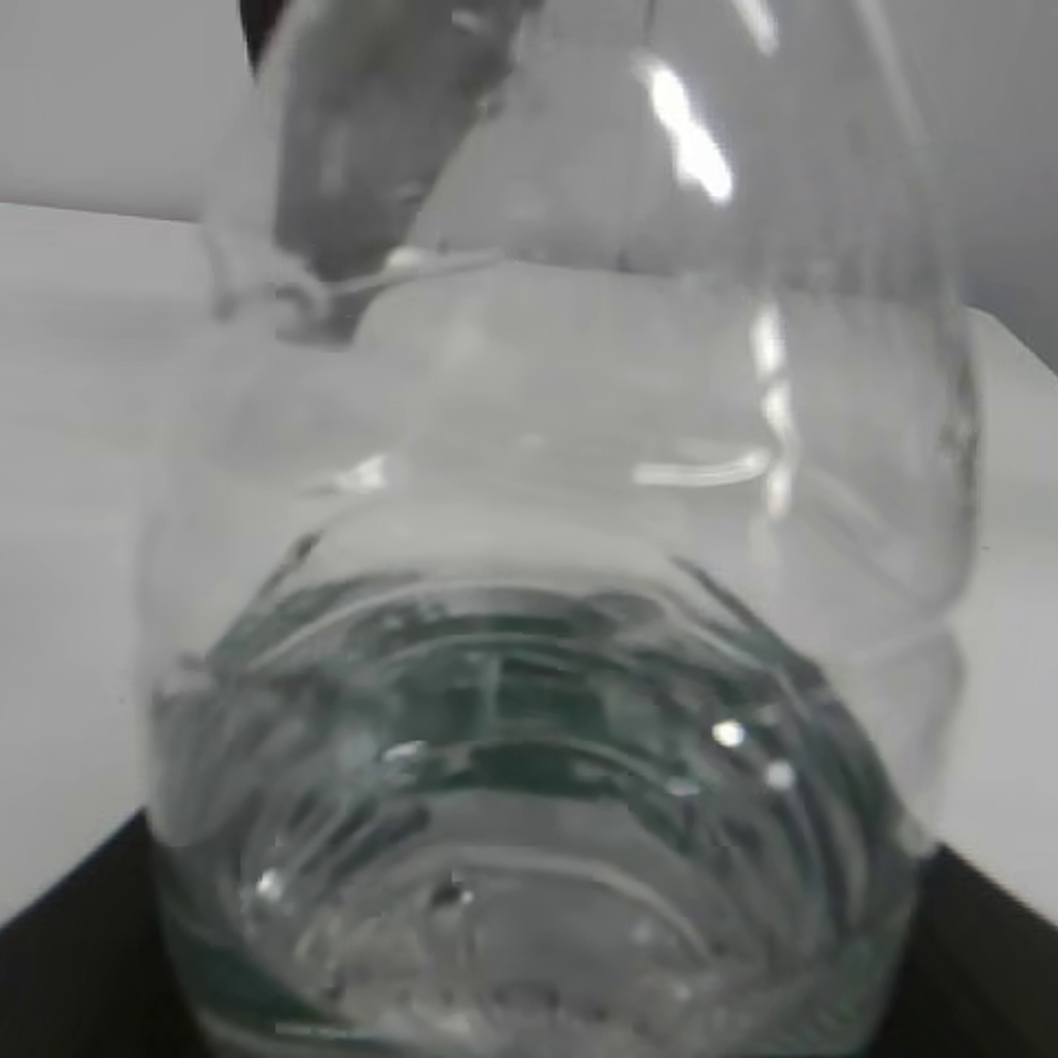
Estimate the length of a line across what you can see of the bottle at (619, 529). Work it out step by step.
True size: about 23.4 cm
Endpoints: (148, 529), (973, 529)
Size in the image = 973 - 148 = 825 px
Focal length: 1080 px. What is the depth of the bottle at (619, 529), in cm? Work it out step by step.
Distance from the camera = focal length * true size / size in the image = 1080 * 23.4 / 825 = 30.6 cm
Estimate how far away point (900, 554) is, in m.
0.31
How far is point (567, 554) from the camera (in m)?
0.29
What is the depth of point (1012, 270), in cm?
50.8
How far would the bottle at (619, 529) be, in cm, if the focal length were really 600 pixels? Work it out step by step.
Distance from the camera = focal length * true size / size in the image = 600 * 23.4 / 825 = 17.0 cm
